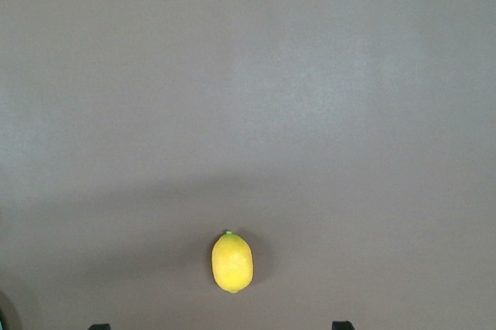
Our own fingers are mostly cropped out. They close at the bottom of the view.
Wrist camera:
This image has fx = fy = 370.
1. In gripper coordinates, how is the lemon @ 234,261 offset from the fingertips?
0.5 cm left, 8.3 cm down and 36.1 cm forward
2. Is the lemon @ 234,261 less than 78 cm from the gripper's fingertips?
Yes
